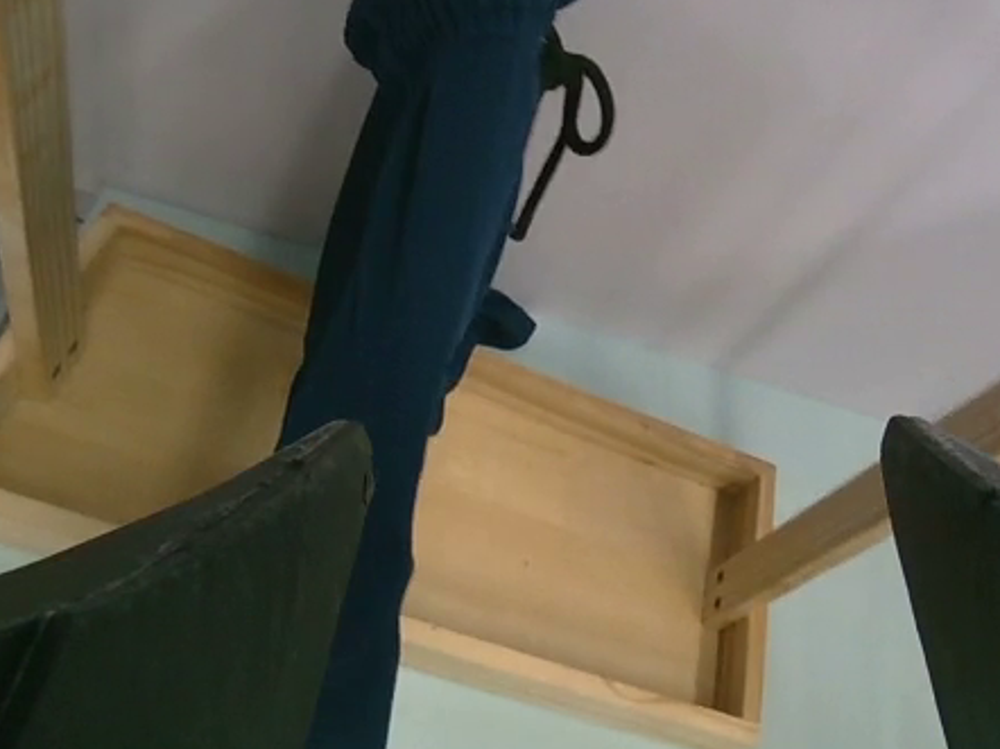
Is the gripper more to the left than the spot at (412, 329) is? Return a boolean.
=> False
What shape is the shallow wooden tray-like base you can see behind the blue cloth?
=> It is a long rectangle with raised edges.
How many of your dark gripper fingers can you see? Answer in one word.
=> Two
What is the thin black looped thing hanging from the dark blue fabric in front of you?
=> A drawstring
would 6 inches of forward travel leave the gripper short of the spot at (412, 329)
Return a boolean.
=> False
